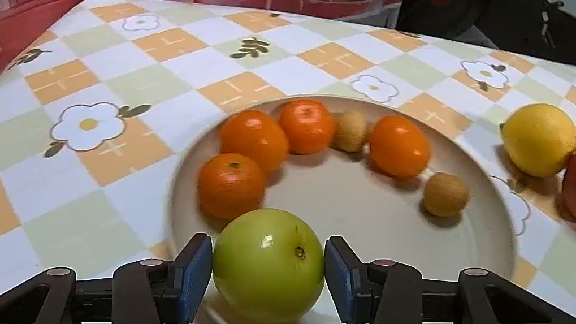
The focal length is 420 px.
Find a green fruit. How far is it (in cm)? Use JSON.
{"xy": [268, 264], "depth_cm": 13.9}
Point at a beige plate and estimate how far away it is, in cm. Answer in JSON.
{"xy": [472, 243], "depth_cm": 22.5}
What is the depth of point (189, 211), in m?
0.217
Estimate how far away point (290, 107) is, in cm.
27.0
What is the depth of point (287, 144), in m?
0.254
